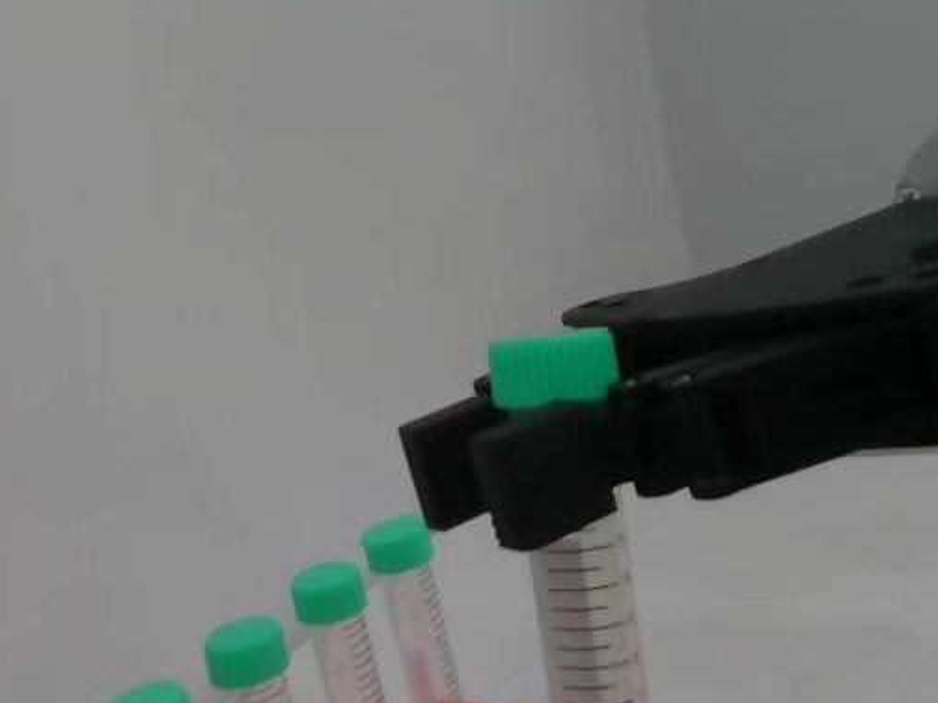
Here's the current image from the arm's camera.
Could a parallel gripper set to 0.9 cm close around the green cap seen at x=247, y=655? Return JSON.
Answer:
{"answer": false}
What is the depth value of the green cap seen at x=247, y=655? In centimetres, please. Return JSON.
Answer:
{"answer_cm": 30.1}
